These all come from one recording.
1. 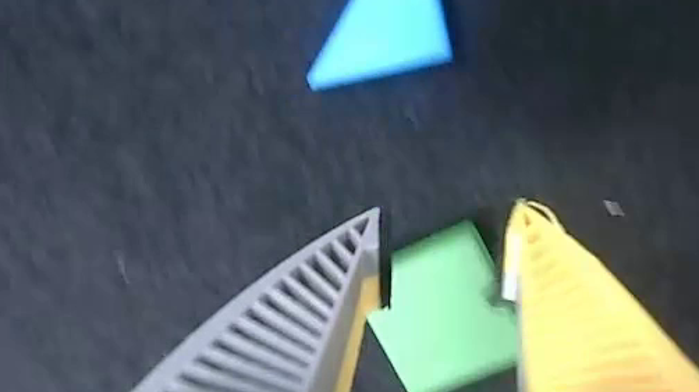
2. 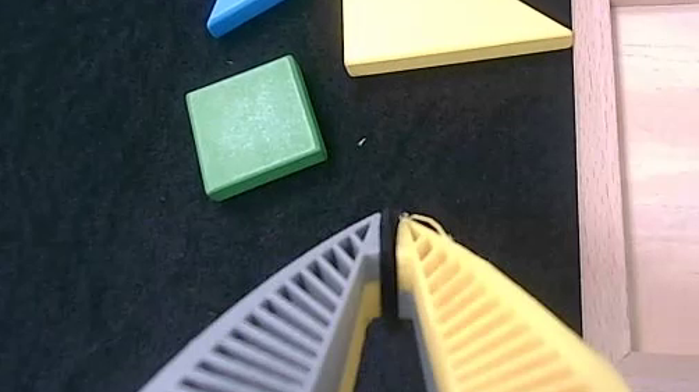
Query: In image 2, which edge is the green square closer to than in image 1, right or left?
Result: left
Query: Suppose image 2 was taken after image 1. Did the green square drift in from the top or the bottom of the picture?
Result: the bottom
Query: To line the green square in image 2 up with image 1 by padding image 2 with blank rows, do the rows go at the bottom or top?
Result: top
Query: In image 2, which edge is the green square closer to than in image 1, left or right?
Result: left
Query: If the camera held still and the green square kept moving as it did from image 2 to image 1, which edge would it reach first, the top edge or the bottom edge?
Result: the bottom edge
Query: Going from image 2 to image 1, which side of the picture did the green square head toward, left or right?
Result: right
